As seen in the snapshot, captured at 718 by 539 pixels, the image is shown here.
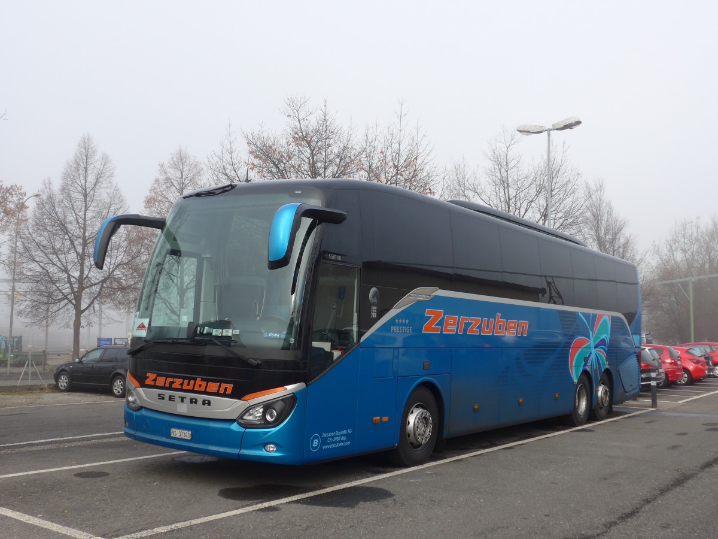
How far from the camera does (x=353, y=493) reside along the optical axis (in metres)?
7.10

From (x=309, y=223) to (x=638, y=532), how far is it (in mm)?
4352

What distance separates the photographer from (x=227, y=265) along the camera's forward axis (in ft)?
24.3

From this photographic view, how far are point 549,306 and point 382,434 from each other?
563 cm

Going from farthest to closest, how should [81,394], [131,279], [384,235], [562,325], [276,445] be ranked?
[131,279], [81,394], [562,325], [384,235], [276,445]

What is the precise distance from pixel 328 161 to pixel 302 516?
18.4 meters

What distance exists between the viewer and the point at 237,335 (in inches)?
278

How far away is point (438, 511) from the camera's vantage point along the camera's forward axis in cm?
646

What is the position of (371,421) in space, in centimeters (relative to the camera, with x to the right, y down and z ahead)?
(15, 178, 790)

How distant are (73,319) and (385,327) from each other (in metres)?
35.5

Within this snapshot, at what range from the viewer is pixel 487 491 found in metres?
7.43

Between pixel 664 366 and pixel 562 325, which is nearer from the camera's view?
pixel 562 325

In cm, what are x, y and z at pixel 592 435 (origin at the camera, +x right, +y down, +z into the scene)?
(434, 307, 1259)

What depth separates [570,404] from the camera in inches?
534

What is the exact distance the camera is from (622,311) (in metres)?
16.0

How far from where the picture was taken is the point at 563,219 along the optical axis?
96.5 feet

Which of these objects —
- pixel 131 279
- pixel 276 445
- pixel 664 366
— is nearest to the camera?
pixel 276 445

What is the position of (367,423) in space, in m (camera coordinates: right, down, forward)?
(0.09, 1.77, 7.83)

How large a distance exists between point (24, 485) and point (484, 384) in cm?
635

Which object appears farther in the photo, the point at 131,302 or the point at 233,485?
the point at 131,302

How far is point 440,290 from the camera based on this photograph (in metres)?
9.30

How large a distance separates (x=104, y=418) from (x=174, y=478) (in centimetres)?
679

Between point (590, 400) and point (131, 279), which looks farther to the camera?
point (131, 279)
